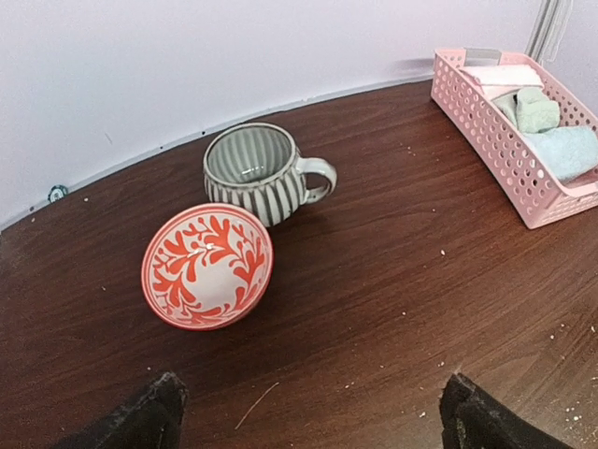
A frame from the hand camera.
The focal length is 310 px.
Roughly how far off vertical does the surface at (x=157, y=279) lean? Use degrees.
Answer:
22
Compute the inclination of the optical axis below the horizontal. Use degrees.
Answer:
56
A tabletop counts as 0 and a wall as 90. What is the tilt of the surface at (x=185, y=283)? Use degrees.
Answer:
32
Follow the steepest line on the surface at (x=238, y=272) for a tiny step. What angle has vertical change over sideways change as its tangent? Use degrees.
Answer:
16
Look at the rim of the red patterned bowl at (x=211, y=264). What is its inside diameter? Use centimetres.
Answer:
10.6
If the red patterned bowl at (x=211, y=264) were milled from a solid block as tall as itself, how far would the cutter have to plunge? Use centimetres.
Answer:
4.5
